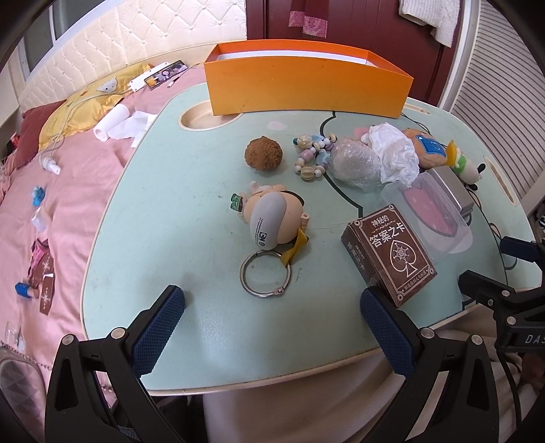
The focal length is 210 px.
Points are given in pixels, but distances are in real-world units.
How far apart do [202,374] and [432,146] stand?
0.823 feet

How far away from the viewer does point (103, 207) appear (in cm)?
24.4

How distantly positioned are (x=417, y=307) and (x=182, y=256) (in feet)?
0.50

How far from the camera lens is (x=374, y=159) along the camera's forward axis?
0.13 meters

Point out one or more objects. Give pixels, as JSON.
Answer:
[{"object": "dark red pillow", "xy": [34, 133]}, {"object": "pink bed cover", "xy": [68, 191]}, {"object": "white cloth", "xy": [432, 20]}, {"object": "yellow pillow", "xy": [78, 112]}, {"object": "white padded headboard", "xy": [142, 37]}]

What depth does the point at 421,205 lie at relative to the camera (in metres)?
0.14

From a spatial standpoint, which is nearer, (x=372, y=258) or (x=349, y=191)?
(x=372, y=258)

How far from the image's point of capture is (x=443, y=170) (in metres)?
0.14

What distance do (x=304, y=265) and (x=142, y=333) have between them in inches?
3.61

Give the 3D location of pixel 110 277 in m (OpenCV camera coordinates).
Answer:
(-0.114, 0.035, 0.113)

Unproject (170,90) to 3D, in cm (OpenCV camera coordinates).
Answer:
(-29.1, -40.0, 45.8)

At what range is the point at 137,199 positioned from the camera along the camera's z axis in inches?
5.82

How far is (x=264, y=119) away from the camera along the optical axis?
0.20m

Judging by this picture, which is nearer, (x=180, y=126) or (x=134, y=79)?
(x=180, y=126)

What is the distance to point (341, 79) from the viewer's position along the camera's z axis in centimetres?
16.7

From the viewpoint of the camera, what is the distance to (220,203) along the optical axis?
0.468 ft

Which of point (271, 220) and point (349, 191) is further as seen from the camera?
point (349, 191)

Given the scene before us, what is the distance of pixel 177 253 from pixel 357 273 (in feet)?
0.37
